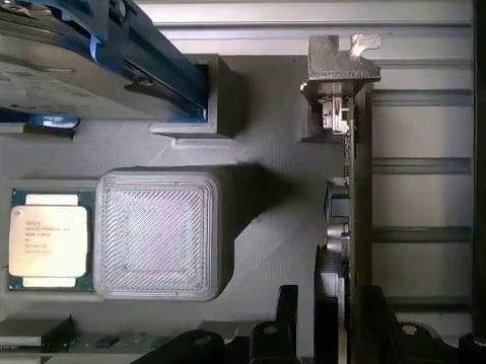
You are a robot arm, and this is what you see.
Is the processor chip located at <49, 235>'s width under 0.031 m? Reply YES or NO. NO
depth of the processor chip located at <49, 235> 0.211 m
